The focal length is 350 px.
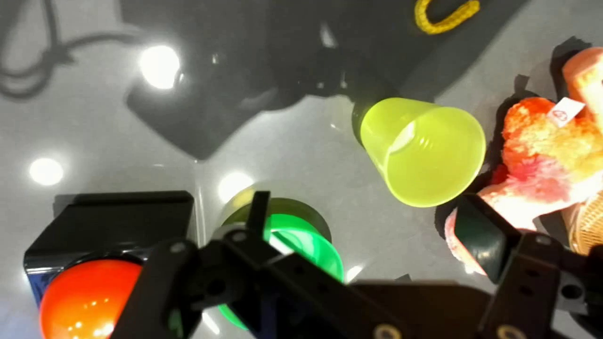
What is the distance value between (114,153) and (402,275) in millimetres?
322

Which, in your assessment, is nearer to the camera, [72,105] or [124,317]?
[124,317]

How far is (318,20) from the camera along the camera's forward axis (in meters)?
0.28

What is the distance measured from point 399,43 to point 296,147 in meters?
0.13

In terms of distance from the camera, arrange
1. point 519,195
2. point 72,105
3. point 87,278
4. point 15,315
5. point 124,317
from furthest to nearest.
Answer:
point 15,315
point 519,195
point 72,105
point 87,278
point 124,317

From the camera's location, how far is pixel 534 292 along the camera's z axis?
8.5 cm

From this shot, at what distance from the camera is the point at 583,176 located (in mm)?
296

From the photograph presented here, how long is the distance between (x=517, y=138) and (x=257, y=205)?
278 millimetres

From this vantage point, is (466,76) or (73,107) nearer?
(73,107)

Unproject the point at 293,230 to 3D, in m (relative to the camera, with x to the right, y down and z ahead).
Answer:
(-0.008, 0.054, 0.310)

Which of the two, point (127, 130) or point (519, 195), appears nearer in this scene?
point (127, 130)

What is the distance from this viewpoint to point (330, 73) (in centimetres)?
29.5

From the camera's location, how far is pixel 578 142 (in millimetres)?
289

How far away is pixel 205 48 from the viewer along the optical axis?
0.893 feet

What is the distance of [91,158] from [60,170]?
2.8 cm

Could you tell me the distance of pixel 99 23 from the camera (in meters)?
0.26

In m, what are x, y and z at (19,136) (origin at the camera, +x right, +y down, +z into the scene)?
(-0.226, -0.026, 0.276)

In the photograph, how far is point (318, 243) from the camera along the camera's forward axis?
0.32 meters

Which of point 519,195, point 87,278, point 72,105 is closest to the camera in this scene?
point 87,278

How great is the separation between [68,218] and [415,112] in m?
0.28

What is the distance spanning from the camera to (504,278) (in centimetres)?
9.0

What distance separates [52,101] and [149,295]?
0.26 m

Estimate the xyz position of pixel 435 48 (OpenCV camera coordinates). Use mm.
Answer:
(115, -106, 301)
